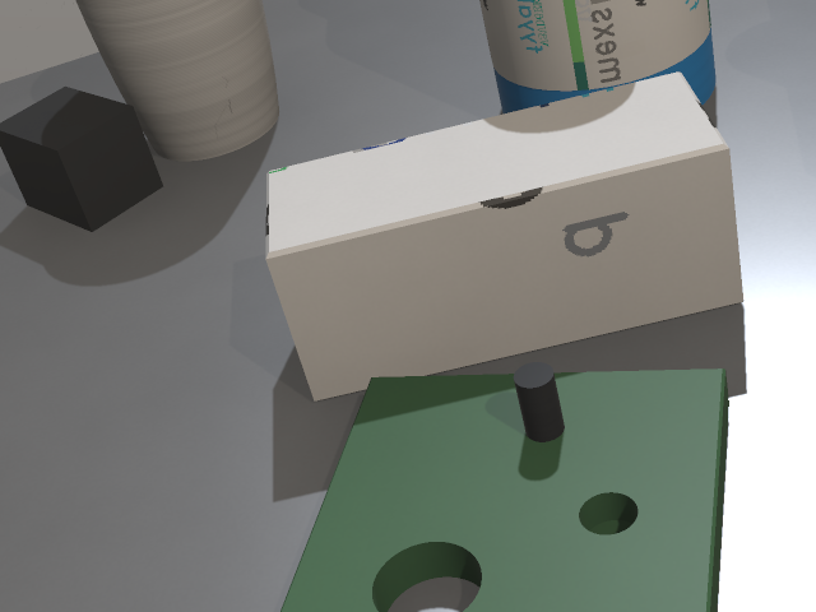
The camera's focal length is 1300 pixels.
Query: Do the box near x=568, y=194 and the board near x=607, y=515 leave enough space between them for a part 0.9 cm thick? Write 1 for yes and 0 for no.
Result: 0
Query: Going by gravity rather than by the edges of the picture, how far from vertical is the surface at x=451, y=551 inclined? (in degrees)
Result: 0
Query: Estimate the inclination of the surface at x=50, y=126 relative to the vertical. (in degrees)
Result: 90
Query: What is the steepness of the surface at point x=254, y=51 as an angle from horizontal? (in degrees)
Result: 84
